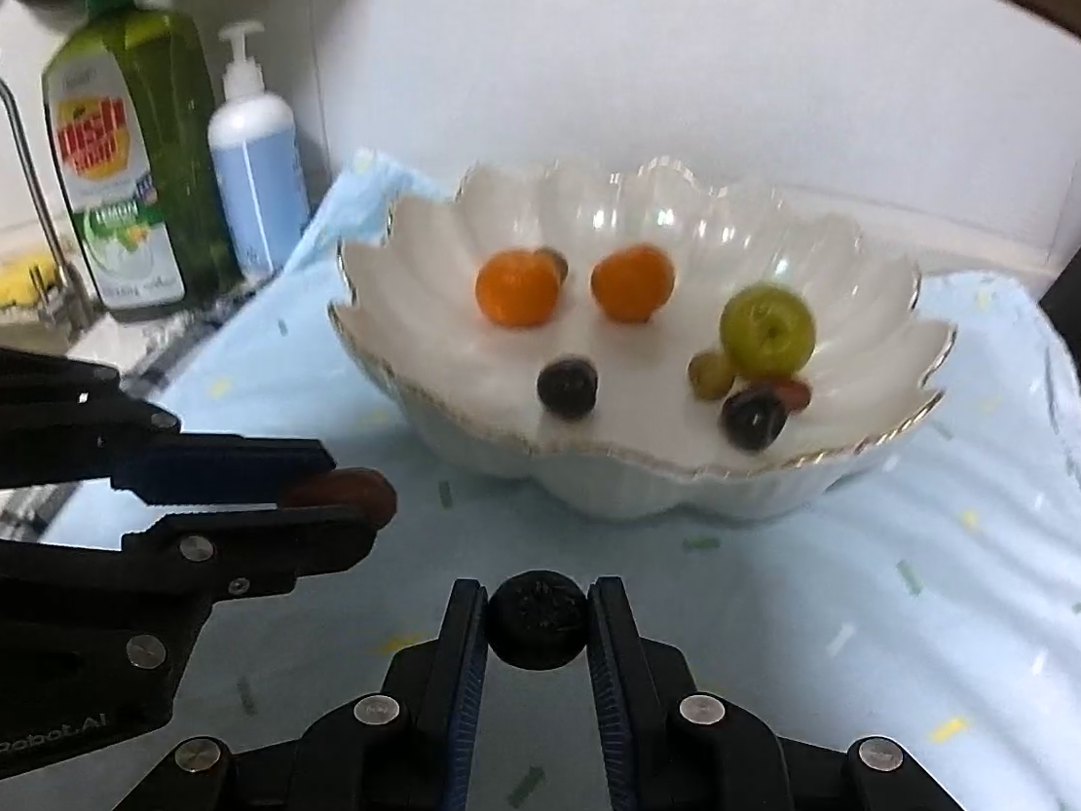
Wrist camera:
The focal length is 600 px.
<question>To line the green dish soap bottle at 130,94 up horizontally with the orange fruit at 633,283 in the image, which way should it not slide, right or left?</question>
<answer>left</answer>
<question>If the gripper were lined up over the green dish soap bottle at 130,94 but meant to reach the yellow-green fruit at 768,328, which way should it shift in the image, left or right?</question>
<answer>right</answer>
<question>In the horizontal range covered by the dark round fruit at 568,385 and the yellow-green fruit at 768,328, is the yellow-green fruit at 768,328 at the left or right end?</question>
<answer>right</answer>
